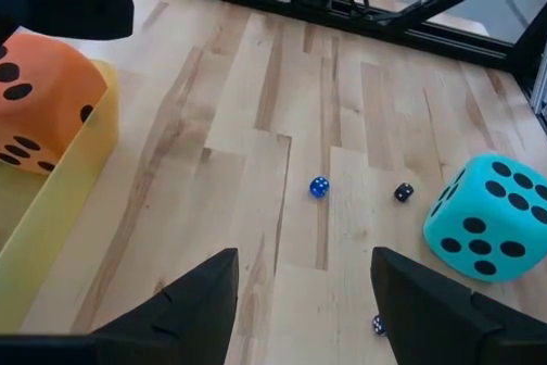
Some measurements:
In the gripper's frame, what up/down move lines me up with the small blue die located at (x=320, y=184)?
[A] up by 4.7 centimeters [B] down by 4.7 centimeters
[B]
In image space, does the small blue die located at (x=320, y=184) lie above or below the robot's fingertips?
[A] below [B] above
[B]
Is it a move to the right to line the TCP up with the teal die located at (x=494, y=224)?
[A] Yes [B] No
[A]
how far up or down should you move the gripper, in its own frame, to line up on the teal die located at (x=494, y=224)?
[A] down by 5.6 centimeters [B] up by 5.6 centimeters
[A]
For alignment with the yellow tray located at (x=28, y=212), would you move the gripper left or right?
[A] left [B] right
[A]
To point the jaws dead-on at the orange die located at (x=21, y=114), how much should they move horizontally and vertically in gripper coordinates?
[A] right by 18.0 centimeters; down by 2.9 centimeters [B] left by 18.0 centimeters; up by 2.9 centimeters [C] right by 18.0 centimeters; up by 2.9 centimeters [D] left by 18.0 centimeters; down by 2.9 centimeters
[B]
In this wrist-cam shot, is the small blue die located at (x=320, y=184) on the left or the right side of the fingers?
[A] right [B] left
[A]
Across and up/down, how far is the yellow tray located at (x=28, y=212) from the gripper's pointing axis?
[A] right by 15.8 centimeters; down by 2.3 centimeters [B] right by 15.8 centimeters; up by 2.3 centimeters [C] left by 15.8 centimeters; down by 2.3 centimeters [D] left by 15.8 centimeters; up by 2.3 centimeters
[C]
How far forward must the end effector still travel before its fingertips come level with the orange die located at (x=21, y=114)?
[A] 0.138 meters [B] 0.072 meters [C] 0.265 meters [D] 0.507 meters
[A]
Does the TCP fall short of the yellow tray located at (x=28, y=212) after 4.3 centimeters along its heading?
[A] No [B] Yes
[B]
